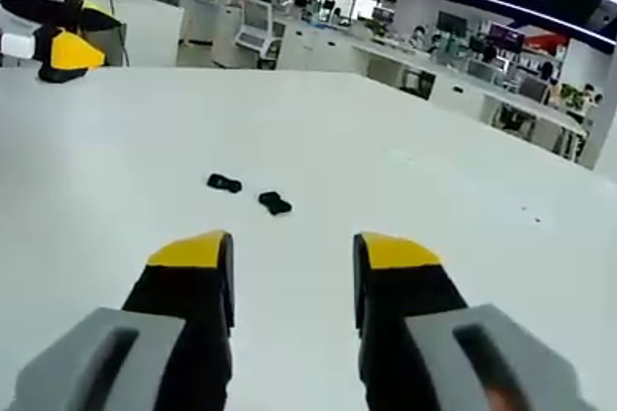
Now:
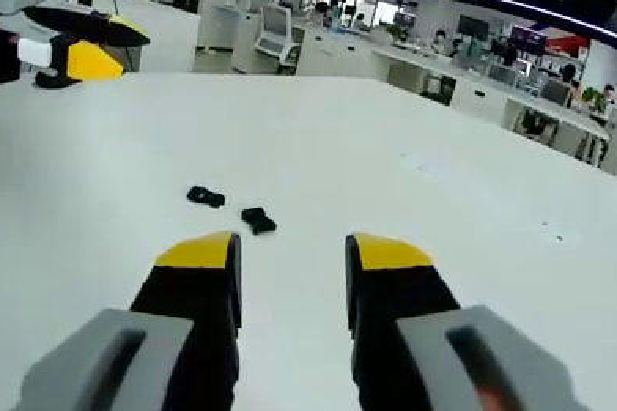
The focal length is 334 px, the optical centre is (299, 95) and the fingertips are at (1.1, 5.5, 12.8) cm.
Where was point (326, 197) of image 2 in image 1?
[326, 187]
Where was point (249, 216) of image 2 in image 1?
[265, 199]
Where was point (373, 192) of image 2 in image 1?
[368, 183]
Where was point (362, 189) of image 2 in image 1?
[358, 180]
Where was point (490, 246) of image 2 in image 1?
[477, 233]
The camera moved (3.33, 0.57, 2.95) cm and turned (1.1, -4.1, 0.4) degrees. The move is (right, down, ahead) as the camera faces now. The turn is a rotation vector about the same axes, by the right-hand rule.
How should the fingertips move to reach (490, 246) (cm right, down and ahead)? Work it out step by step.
Match in image 1: (477, 233)
Lens distortion: too large to triangulate
Depth by eye ~ 27.7 cm
Right of the camera ~ 19.7 cm
Down from the camera ~ 15.6 cm
From the fingertips = (right, down, depth) - fingertips = (19.7, 15.6, 27.7) - (1.1, 5.5, 12.8) = (18.6, 10.1, 14.9) cm
Between the fingers? no
